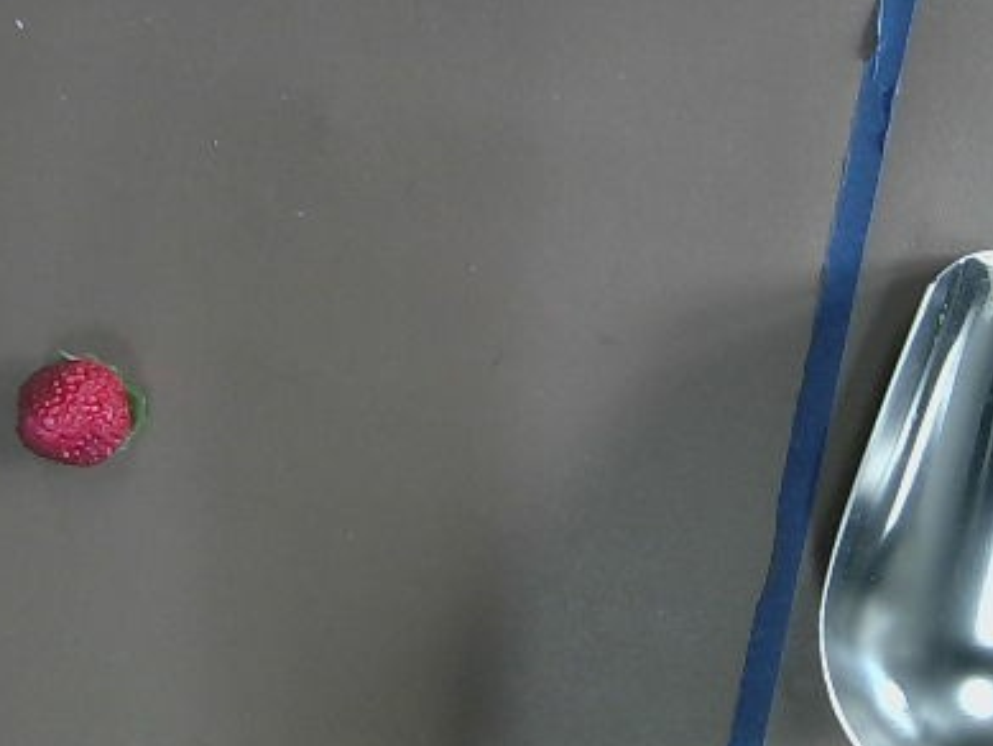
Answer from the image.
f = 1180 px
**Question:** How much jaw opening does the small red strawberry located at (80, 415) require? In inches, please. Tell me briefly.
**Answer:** About 1.2 inches, judging by the image.

